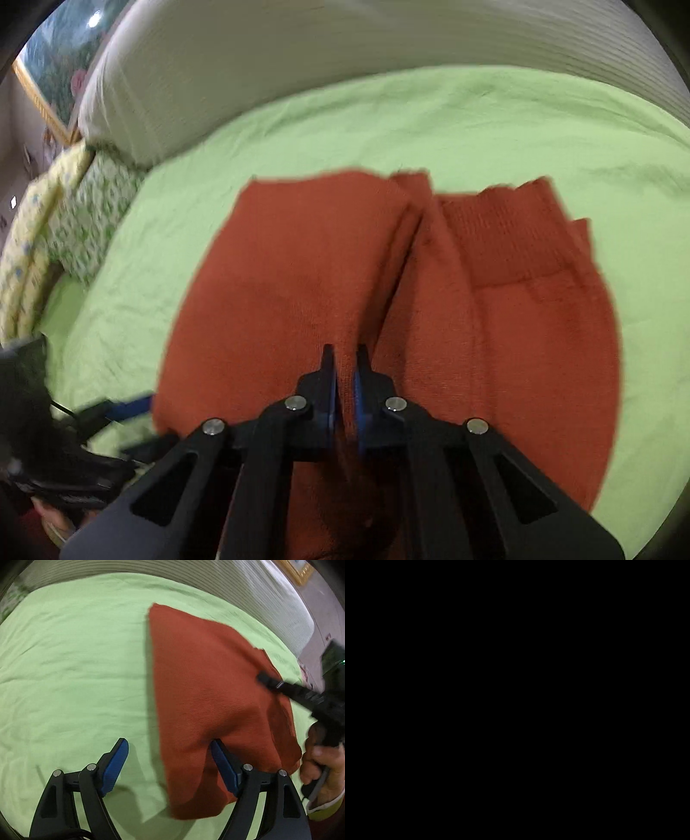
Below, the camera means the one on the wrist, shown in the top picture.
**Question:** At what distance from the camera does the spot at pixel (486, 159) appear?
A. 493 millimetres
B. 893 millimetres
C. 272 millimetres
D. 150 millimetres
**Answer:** D. 150 millimetres

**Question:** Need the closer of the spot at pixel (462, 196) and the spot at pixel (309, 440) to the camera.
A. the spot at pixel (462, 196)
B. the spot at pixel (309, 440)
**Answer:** B. the spot at pixel (309, 440)

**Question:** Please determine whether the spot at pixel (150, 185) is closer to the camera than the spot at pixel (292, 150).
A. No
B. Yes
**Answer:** A. No

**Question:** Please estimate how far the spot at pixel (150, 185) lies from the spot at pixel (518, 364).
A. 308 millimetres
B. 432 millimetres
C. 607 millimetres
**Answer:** C. 607 millimetres

